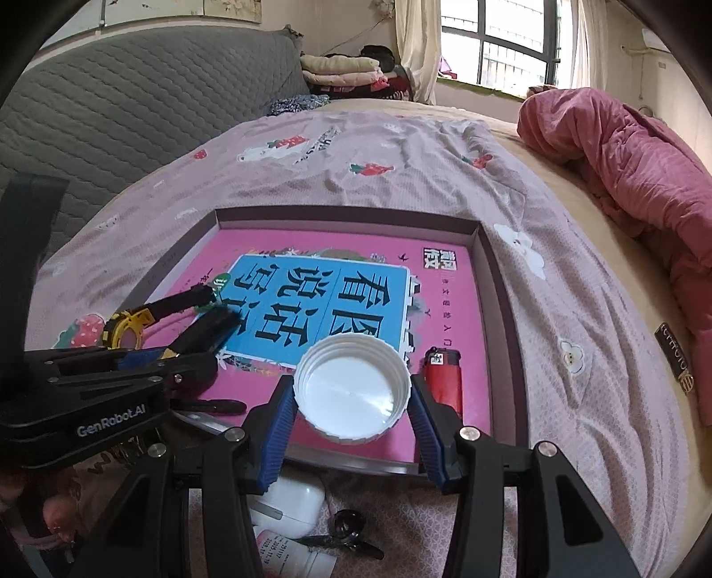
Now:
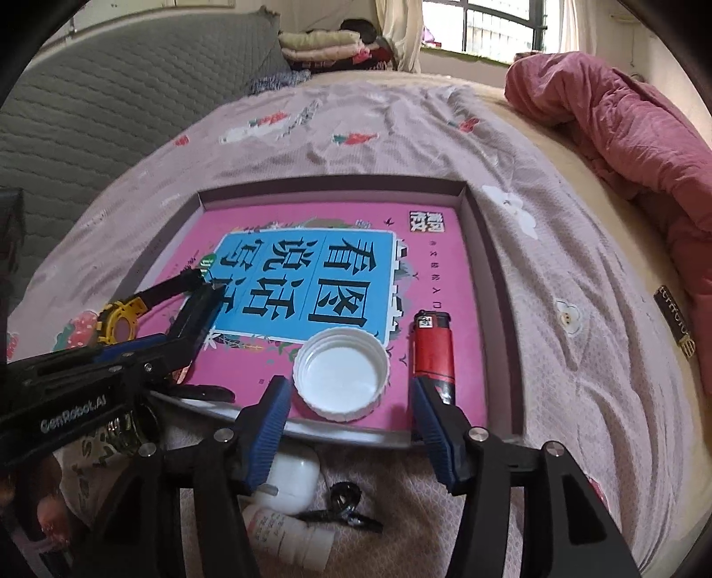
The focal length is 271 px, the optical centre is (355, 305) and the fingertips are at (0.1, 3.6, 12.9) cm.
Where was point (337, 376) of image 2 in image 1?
[346, 404]
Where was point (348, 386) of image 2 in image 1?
[356, 415]
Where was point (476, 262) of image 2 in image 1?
[486, 301]
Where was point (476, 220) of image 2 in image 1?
[488, 260]
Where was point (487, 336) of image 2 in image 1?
[494, 375]
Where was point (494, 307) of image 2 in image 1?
[502, 345]
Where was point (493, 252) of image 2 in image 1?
[502, 292]
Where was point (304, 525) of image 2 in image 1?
[307, 549]
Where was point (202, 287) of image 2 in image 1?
[214, 306]
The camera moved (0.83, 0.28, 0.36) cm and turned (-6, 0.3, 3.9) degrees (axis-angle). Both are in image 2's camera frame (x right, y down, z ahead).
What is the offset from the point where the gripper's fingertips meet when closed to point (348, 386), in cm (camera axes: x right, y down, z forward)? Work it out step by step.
In image 1: (356, 415)
Lens distortion: too large to triangulate
Estimated depth: about 13.7 cm
Right of the camera = (x - centre x) * depth / focal length = (348 - 355) * 13.7 / 271 = -0.4 cm
Down from the camera = (y - centre y) * depth / focal length = (386 - 305) * 13.7 / 271 = 4.1 cm
From the fingertips = (right, down, depth) - fingertips = (-0.4, 4.1, 13.7) - (0.1, 3.6, 12.9) = (-0.5, 0.5, 0.8) cm
Would closing now pinch that exact spot? maybe
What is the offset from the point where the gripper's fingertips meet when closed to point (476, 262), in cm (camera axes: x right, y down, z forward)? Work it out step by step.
In image 1: (486, 301)
Lens distortion: small
With the camera's turn undone = (486, 301) rotated by (6, -0.3, -3.9) degrees = (484, 264)
Parallax in x = 484 - 476 = 8 px, too small to triangulate
Estimated depth: about 18.1 cm
Right of the camera: about 8.8 cm
Down from the camera: about -3.2 cm
From the fingertips = (right, down, depth) - fingertips = (8.8, -3.2, 18.1) - (0.1, 3.6, 12.9) = (8.7, -6.8, 5.2) cm
Would closing now pinch that exact spot? no
